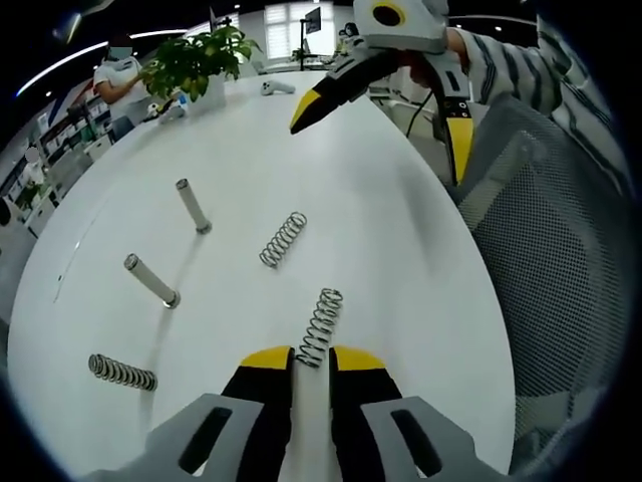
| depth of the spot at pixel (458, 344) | 11.9 centimeters |
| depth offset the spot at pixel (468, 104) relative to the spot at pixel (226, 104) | -45.8 centimeters |
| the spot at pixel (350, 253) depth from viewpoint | 17.1 centimeters |
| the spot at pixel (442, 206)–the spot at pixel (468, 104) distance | 12.8 centimeters |
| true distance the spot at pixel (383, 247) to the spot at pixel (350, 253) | 3.0 centimeters |
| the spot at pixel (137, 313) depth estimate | 13.4 centimeters |
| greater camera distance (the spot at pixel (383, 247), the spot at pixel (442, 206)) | the spot at pixel (442, 206) |
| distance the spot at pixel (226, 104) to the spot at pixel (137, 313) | 71.2 centimeters |
